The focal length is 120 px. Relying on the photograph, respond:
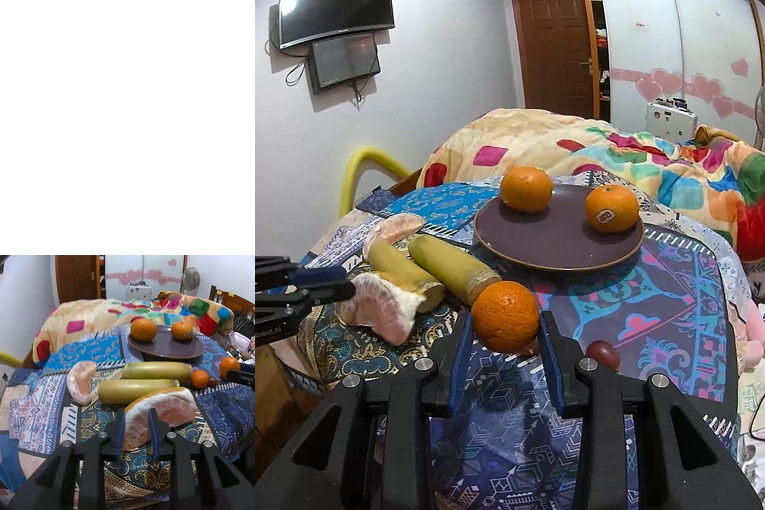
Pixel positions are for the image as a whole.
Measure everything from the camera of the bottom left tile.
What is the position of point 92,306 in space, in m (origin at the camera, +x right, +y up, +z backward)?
(-0.258, 0.529, -0.694)

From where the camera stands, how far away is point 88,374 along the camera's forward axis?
0.22 metres

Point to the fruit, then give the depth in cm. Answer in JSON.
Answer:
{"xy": [229, 368], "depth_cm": 12.7}

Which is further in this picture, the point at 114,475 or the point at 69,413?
the point at 69,413

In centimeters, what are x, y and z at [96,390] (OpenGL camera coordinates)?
(-5.3, -1.4, -20.0)

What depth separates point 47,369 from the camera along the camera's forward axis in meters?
0.25

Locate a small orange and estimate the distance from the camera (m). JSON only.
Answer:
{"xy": [199, 379], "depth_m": 0.173}

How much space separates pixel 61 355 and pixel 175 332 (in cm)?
30.9

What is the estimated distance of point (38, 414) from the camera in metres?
0.16

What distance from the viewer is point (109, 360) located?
255 mm

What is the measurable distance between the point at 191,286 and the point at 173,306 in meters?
1.10

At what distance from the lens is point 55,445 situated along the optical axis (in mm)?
130

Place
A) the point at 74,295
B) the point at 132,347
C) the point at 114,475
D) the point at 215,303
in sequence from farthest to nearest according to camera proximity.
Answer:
the point at 74,295 → the point at 215,303 → the point at 132,347 → the point at 114,475

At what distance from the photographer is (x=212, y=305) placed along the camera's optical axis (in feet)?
1.61

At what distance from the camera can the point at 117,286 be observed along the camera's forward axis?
1.52 metres

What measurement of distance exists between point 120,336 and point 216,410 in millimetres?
298

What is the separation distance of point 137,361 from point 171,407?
141mm

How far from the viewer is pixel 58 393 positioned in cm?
19.6

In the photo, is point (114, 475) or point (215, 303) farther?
point (215, 303)
